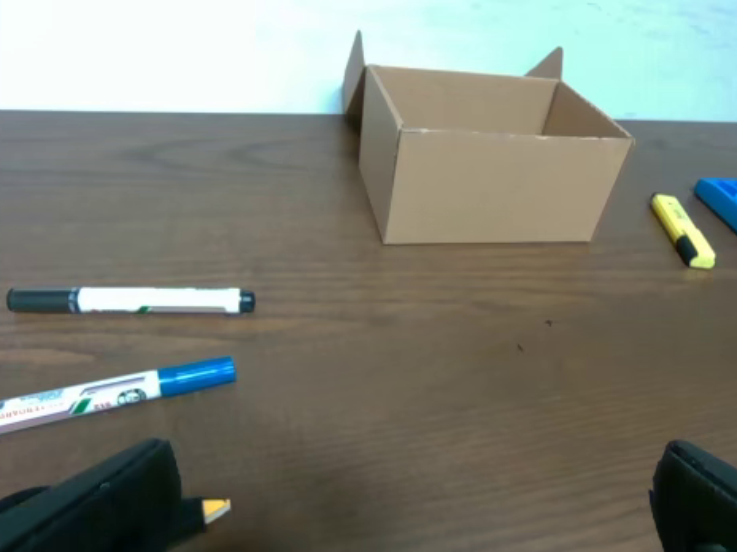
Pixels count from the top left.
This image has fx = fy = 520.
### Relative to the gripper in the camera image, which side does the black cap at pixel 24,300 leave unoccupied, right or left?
right

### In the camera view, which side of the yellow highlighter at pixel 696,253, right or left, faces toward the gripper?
left

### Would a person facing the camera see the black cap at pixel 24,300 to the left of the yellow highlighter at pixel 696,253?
no

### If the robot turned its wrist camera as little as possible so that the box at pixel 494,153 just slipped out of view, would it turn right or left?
left

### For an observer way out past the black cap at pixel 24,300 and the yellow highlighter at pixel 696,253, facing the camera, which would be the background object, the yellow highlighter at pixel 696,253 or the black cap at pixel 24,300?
the black cap

